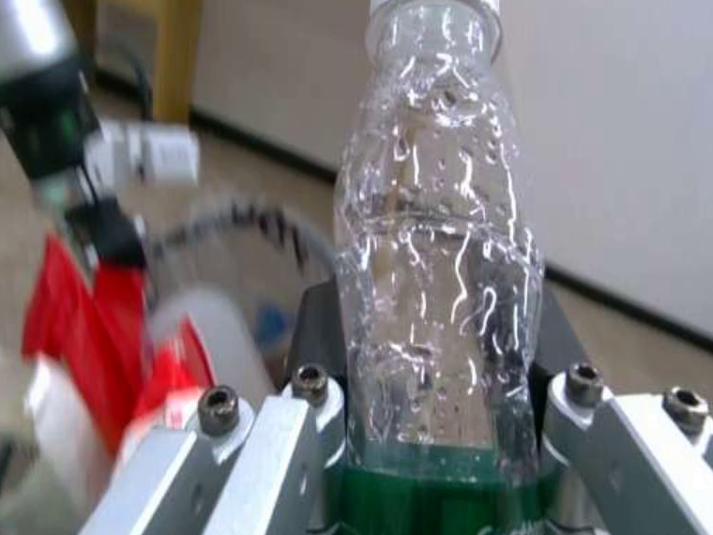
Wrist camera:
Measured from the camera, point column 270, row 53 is 4.7 ft away.
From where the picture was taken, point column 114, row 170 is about 1.0 ft away.
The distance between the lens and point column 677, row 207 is 4.5 ft.
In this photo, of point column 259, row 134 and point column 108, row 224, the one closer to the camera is point column 108, row 224.
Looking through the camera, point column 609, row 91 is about 4.3 ft away.
